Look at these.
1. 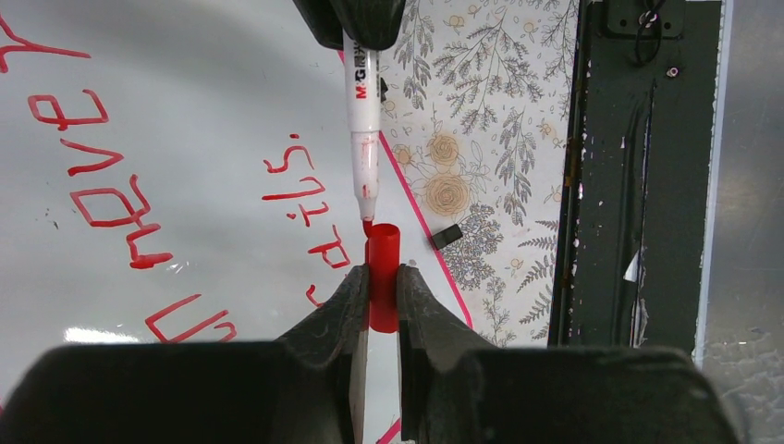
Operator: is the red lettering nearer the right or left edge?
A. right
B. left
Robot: B
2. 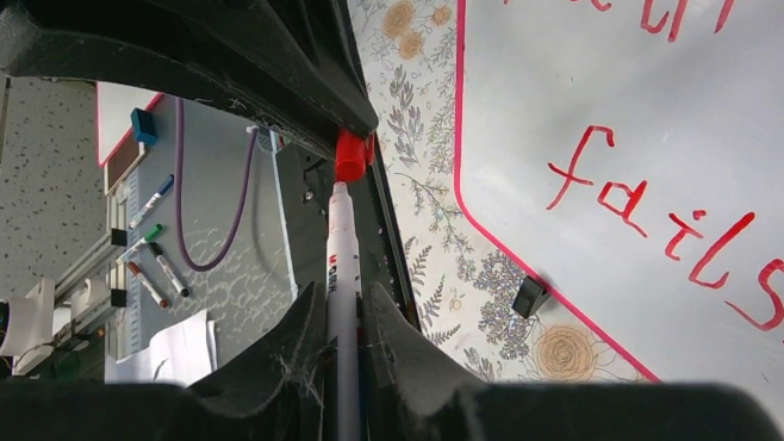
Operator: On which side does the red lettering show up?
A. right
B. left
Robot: A
